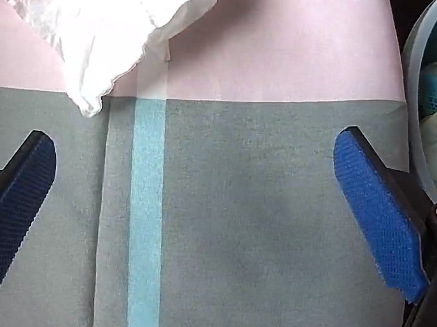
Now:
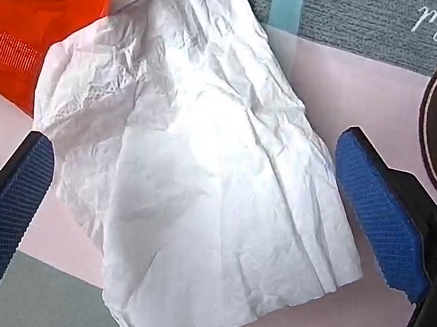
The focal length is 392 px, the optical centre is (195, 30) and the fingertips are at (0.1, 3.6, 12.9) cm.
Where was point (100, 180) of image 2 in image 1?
[55, 6]
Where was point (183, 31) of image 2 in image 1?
out of view
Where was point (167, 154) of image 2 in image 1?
out of view
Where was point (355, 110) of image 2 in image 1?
out of view
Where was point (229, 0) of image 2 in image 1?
out of view
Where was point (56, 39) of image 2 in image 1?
out of view
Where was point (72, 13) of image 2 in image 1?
out of view
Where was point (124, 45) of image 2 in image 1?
out of view
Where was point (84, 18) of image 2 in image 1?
out of view
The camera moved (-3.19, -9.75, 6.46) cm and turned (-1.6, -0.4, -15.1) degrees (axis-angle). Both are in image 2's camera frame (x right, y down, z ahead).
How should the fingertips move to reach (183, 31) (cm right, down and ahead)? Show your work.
In image 1: out of view, so can't triangulate
Depth by eye ≈ 14.7 cm
Right of the camera = (x - centre x) · depth / focal length = (183 - 195) · 14.7 / 392 = -0.4 cm
Down from the camera = (y - centre y) · depth / focal length = (31 - 30) · 14.7 / 392 = 0.0 cm
Offset = (right, down, depth) - fingertips = (-0.4, 0.0, 14.7) - (0.1, 3.6, 12.9) = (-0.5, -3.6, 1.8) cm
Between the fingers? no
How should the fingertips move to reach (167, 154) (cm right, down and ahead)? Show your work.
In image 1: out of view, so can't triangulate
Depth by eye ≈ 13.4 cm
Right of the camera ≈ -1.0 cm
Down from the camera ≈ 4.4 cm
Offset = (right, down, depth) - fingertips = (-1.0, 4.4, 13.4) - (0.1, 3.6, 12.9) = (-1.1, 0.8, 0.5) cm
Between the fingers? yes
